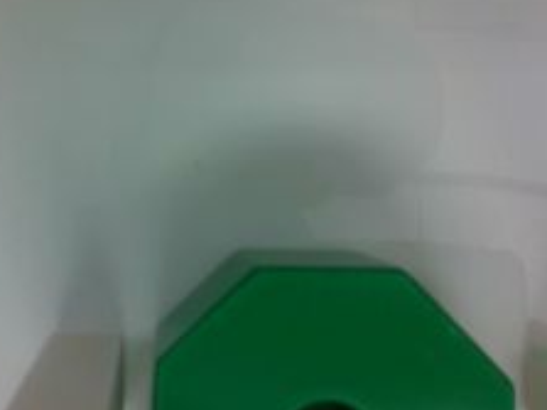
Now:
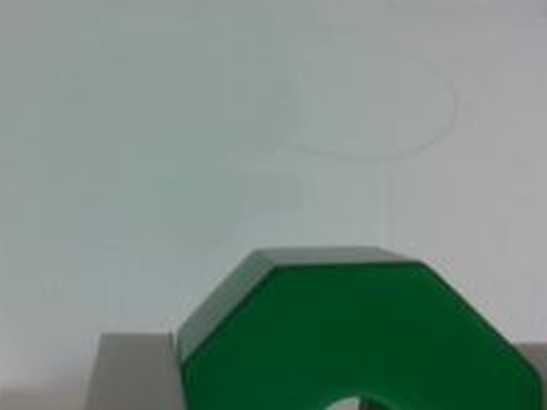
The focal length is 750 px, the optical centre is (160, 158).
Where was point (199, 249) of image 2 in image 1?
hidden
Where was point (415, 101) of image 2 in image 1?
out of view
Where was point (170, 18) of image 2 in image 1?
out of view
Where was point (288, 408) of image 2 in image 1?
on the gripper
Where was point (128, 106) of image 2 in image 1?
[82, 55]
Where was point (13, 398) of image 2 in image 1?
out of view
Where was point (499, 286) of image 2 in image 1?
out of view
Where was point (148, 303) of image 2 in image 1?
out of view
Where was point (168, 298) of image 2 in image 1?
out of view
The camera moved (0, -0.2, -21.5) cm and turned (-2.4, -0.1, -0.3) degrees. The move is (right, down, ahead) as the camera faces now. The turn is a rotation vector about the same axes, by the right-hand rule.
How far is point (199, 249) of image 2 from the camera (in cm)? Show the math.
Match in image 1: hidden, so can't triangulate
Estimated depth ≈ 36.8 cm
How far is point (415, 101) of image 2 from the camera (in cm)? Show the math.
Match in image 1: out of view, so can't triangulate
Estimated depth ≈ 36.6 cm
